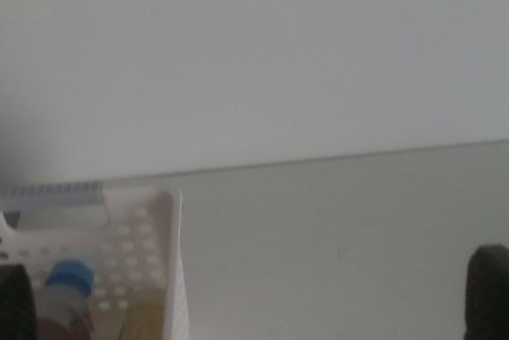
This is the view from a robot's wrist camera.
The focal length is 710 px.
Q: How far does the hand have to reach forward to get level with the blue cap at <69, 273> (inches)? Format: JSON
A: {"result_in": 12.9}
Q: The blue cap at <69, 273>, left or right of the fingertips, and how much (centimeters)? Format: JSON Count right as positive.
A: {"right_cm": -12.0}
